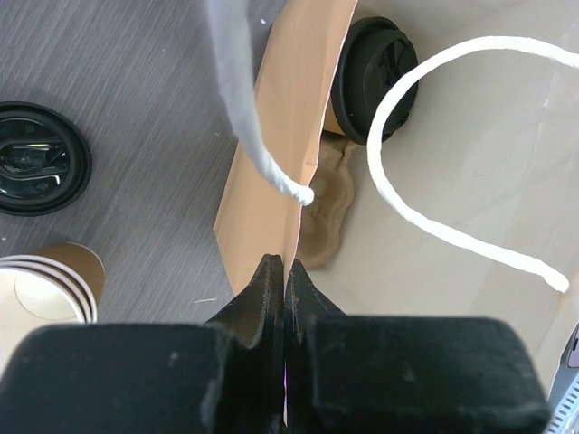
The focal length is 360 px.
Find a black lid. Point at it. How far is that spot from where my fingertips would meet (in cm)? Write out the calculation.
Where the fingertips would meet: pixel (282, 262), depth ~ 14.9 cm
Black lid: pixel (45, 155), depth ~ 27.1 cm
Ahead = object depth - fingertip depth = 27.1 - 14.9 = 12.2 cm
Right of the fingertips ~ -18.6 cm
Down from the fingertips ~ -6.7 cm
Distance = sqrt(ahead**2 + right**2 + down**2) = sqrt(12.2**2 + (-18.6)**2 + (-6.7)**2) = 23.2 cm
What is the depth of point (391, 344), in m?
0.033
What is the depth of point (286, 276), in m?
0.118
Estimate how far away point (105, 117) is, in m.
0.313
